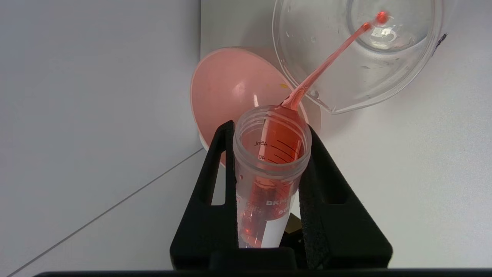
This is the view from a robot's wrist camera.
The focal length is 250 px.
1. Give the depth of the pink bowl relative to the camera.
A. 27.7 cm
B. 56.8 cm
A
